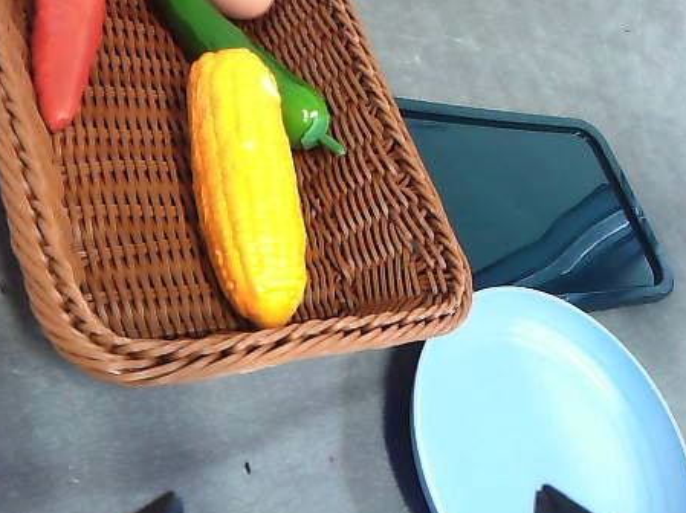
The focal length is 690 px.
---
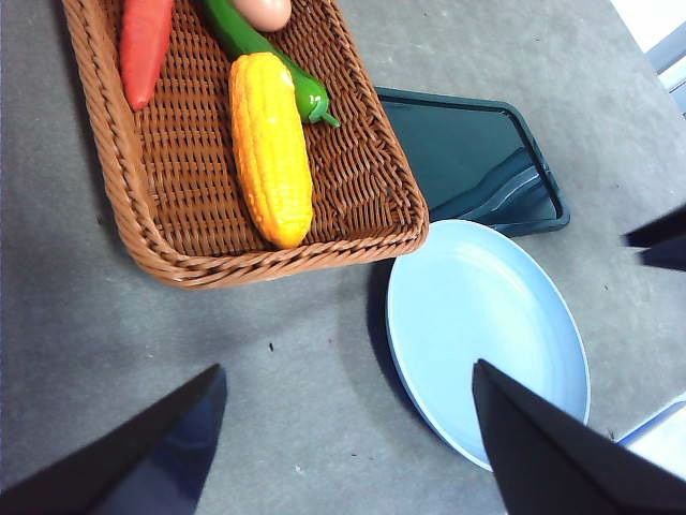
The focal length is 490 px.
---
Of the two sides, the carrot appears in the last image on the left.
